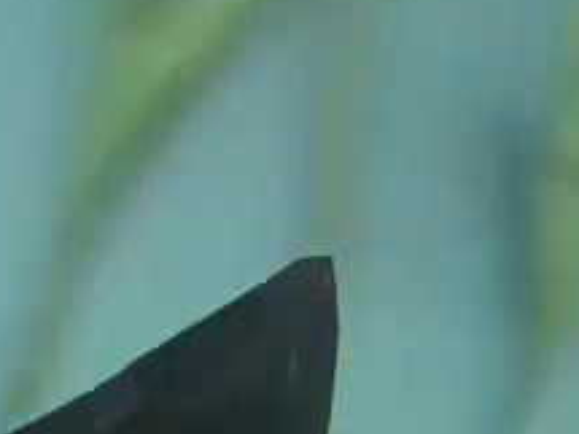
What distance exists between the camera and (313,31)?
0.23 m

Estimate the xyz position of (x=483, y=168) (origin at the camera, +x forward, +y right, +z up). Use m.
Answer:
(0.220, 0.050, 0.012)

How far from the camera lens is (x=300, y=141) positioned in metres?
0.23

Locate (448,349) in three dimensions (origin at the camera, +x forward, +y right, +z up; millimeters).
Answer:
(229, 42, -35)

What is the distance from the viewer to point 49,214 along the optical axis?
0.25m

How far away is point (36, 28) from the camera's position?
0.24 m

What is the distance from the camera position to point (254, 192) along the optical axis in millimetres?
236

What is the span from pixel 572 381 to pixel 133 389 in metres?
0.17

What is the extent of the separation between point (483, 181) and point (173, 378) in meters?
0.16

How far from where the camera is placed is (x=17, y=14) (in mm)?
244

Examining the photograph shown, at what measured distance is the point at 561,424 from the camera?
225mm

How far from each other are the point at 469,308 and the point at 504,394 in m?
0.03

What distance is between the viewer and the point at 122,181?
244 millimetres

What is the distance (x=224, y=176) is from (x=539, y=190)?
0.08 metres

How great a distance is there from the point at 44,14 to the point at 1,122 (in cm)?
3.0

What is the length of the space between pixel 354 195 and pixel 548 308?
0.06 m

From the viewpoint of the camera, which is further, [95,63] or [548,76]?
[95,63]

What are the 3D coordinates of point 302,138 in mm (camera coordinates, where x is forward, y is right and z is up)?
(231, 4, 20)

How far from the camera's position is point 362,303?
0.23 metres
